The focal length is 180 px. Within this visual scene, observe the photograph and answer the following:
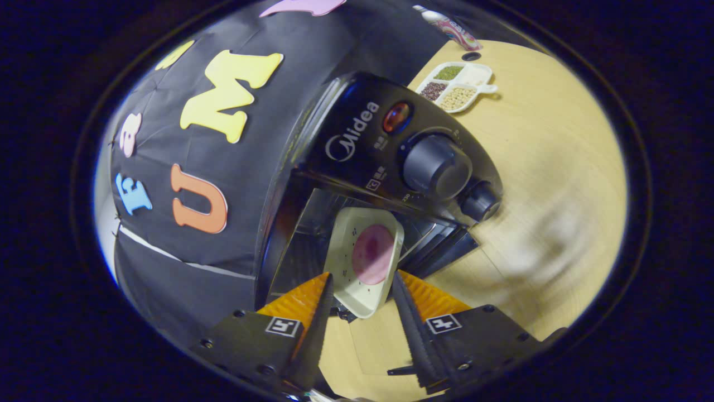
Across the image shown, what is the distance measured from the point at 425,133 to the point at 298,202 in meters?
0.073

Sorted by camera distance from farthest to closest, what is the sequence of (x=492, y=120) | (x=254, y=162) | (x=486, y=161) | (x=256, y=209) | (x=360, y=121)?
(x=256, y=209) → (x=254, y=162) → (x=492, y=120) → (x=486, y=161) → (x=360, y=121)

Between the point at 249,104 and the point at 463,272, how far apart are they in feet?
2.158

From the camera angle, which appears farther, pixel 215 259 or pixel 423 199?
pixel 215 259

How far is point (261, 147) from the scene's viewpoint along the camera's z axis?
0.473 metres

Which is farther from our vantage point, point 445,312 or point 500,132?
point 500,132

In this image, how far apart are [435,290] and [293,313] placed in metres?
0.089

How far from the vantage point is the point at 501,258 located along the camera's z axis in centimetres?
13.6

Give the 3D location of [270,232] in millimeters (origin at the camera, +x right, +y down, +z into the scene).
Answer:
(-52, 19, 95)

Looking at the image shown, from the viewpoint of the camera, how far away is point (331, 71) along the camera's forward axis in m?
0.385

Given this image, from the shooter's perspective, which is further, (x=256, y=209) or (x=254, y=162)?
(x=256, y=209)

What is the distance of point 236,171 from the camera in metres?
0.491

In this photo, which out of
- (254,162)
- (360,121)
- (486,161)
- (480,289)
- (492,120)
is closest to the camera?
(360,121)

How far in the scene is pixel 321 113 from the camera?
58mm

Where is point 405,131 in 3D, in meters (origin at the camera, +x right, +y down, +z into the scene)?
(0.021, -0.036, 0.070)

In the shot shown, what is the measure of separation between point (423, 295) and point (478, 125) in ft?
0.831

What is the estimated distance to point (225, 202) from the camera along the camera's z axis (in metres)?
0.544

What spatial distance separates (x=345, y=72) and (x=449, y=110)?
0.363 metres

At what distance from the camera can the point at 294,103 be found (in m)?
0.419

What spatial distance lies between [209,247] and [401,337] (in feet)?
3.025

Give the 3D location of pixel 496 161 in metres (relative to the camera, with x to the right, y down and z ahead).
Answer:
(0.169, -0.060, 0.164)

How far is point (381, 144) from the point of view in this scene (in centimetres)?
7.1

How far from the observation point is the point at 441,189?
7.3 centimetres
